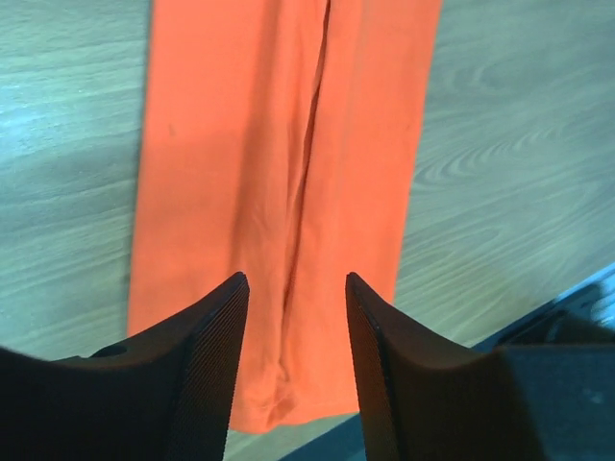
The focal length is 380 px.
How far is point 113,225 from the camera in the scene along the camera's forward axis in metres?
0.21

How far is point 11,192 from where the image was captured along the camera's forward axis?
0.19 metres

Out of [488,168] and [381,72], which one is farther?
[488,168]

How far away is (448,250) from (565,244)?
19.4 cm

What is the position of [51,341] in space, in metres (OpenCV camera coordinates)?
(-0.145, 0.059, 0.208)

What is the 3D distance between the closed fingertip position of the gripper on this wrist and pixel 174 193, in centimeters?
11.2

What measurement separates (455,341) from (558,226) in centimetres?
18.4

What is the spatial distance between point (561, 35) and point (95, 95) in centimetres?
41.0

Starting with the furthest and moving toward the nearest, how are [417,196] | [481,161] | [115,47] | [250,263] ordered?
[481,161], [417,196], [250,263], [115,47]

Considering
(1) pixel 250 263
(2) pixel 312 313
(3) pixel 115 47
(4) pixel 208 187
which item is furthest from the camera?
(2) pixel 312 313

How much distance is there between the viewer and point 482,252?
0.37 m

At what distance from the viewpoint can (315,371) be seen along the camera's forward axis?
294mm

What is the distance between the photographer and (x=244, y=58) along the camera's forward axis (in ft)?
0.73

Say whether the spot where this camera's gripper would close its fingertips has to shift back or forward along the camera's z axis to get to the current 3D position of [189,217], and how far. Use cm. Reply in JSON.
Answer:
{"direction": "forward", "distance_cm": 8.0}

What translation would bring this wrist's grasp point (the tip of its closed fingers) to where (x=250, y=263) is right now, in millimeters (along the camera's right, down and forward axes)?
(-35, 2, 104)

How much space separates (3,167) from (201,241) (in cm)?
10.5

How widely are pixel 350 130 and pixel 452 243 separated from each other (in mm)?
150

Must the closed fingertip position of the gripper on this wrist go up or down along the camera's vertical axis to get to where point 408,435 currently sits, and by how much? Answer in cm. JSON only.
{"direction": "down", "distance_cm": 1.8}

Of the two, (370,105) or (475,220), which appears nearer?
(370,105)

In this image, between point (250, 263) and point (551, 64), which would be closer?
point (250, 263)

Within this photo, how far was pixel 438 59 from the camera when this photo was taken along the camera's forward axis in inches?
11.63

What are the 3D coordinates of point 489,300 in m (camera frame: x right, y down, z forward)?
(0.185, 0.066, 0.386)

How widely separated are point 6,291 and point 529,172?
1.421 feet

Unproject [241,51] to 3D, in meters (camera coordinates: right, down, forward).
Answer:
(-0.041, -0.110, 0.222)

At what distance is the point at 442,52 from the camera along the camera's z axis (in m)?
0.30

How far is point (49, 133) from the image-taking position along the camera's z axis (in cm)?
18.9

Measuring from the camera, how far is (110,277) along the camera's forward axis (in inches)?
8.50
